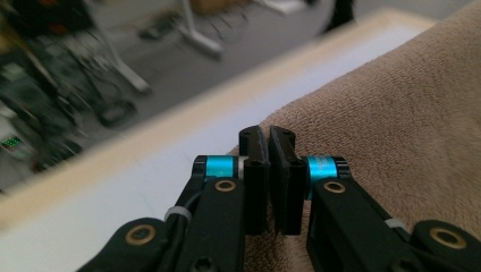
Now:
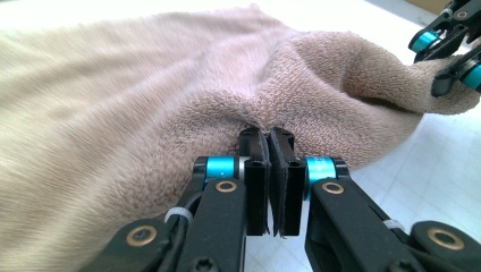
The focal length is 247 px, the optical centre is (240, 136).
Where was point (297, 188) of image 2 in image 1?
on the gripper
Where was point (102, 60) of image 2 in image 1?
hidden
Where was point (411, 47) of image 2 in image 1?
out of view
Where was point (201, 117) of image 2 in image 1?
hidden
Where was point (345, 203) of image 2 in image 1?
on the gripper
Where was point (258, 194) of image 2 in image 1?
on the gripper
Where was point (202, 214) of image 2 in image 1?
on the gripper
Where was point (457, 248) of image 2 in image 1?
on the gripper
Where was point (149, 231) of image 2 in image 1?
on the gripper
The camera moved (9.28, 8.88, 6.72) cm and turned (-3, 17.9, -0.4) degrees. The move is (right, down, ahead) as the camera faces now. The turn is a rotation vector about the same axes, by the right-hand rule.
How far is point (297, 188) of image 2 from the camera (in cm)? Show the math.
In image 1: it moves with the camera, so can't triangulate
Depth by eye ≈ 8.0 cm
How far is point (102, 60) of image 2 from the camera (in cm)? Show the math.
In image 1: hidden, so can't triangulate
Depth by eye ≈ 24.8 cm
